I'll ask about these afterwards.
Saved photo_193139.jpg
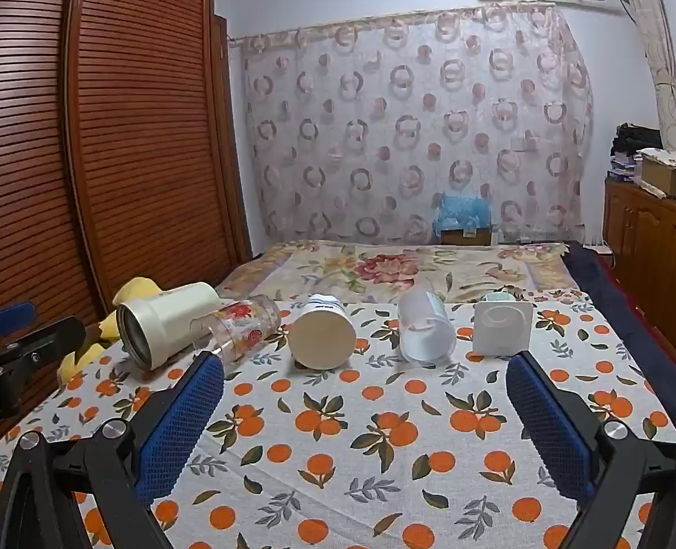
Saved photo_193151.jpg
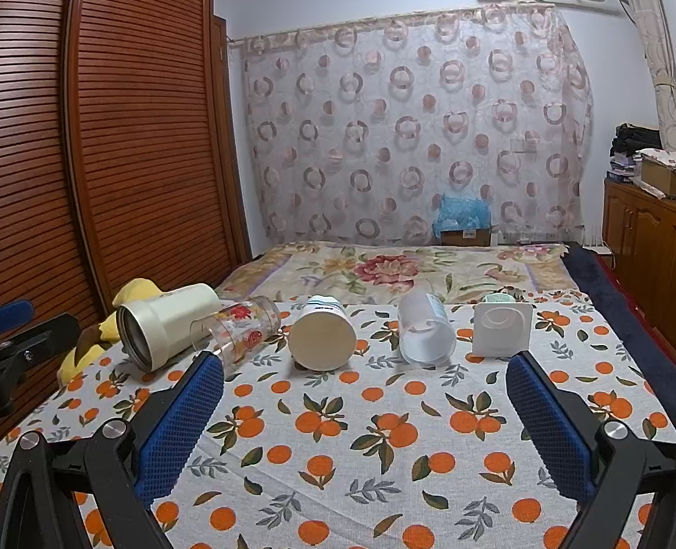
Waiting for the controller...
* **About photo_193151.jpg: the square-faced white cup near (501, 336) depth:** 337 millimeters.
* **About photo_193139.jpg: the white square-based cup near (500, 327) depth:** 336 millimeters.
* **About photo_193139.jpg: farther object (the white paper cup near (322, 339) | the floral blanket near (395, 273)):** The floral blanket.
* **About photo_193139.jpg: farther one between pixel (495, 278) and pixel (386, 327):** Pixel (495, 278).
